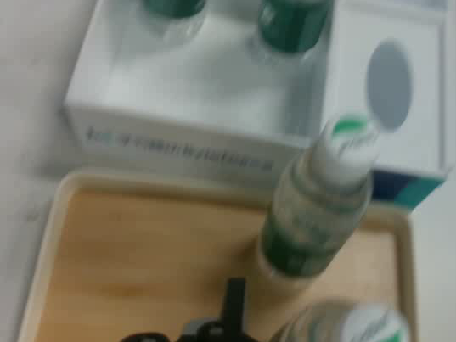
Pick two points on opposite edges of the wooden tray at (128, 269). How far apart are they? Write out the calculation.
Physical size: about 30.6 cm
Opposite edges: (31, 288), (413, 288)
Size in the image = 413 - 31 = 382 px
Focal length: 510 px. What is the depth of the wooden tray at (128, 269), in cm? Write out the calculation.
Distance from the camera = focal length * physical size / size in the image = 510 * 30.6 / 382 = 40.9 cm
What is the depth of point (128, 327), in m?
0.394
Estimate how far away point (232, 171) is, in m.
0.436
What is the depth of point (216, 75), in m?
0.495
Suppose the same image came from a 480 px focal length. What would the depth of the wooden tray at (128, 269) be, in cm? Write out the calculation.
Distance from the camera = focal length * physical size / size in the image = 480 * 30.6 / 382 = 38.5 cm
